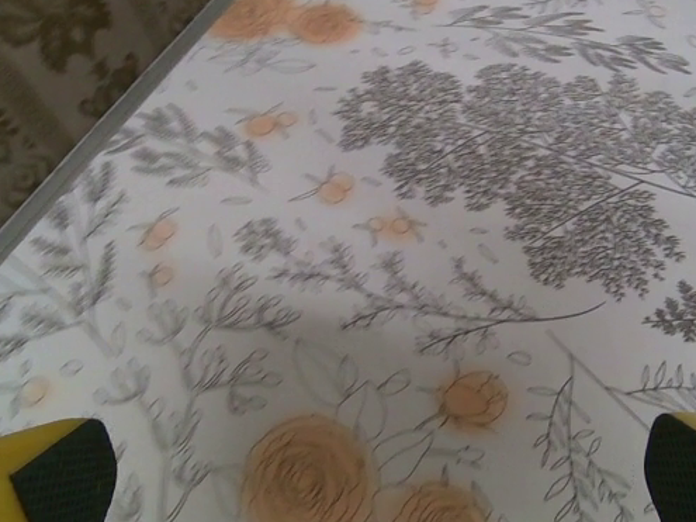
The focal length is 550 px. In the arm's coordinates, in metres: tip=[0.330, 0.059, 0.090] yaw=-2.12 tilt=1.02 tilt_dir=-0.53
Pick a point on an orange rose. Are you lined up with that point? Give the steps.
Orange rose: pixel (258, 11)
Where the gripper would land if lowered vertically: (387, 500)
Offset right in the image ≈ -0.059 m
Offset up in the image ≈ 0.222 m
Image right, in the arm's axes = (cos(yaw), sin(yaw)) = (cos(-2.12), sin(-2.12)) = (-0.522, -0.853)
Image up, in the arm's axes = (-sin(yaw), cos(yaw)) = (0.853, -0.522)
Move = offset right × image right + offset up × image up = -0.059 × (-0.522, -0.853) + 0.222 × (0.853, -0.522) = (0.220, -0.066) m
Goal = tip + move = (0.330, 0.059) + (0.220, -0.066) = (0.550, -0.007) m
Distance to move = √(0.220² + (-0.066)²) = 0.230 m
Lined up (within 0.02 m)? 0.230 ≥ 0.02, so no
